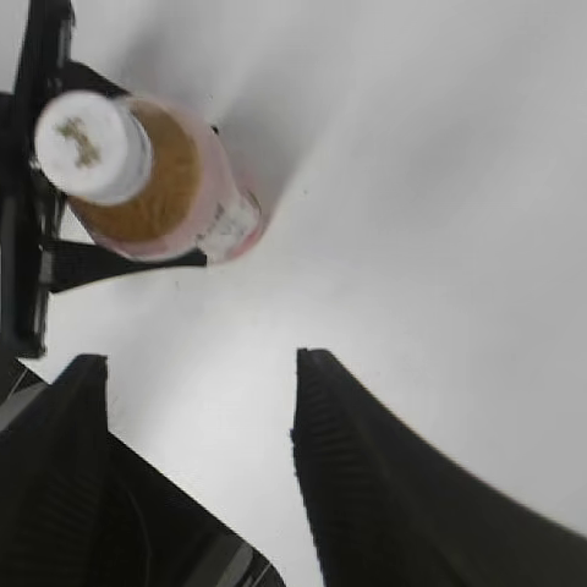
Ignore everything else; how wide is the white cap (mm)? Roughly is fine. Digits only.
36
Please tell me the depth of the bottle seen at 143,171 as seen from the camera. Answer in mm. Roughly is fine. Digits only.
196
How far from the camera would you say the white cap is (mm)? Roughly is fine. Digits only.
178
